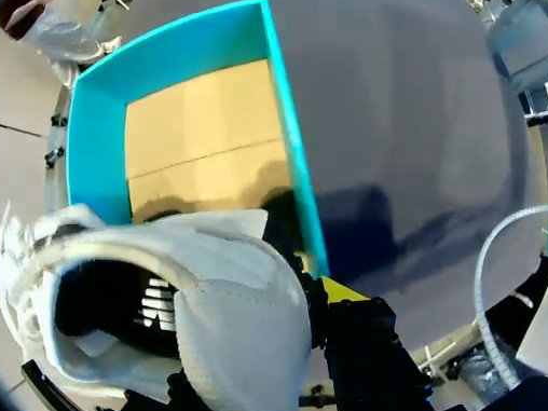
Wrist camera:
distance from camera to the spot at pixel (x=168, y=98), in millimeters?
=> 331 millimeters
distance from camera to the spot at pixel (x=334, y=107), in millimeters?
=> 319 millimeters
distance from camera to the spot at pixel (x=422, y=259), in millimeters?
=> 319 millimeters
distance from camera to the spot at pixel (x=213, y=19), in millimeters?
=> 202 millimeters
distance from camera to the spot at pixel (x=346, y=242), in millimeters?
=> 326 millimeters
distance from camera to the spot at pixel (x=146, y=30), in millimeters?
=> 337 millimeters
